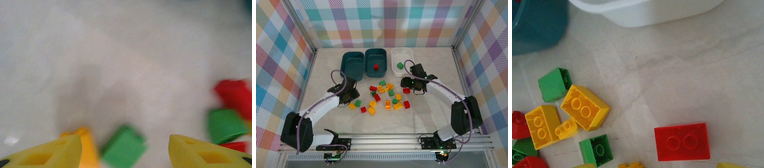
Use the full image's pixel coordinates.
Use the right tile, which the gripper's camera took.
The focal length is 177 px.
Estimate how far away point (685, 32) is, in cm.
18.1
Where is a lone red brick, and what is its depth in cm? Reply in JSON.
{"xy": [682, 142], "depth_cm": 16.2}
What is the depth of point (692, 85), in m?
0.180
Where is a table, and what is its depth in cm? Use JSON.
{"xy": [744, 87], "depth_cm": 16.4}
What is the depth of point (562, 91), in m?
0.215
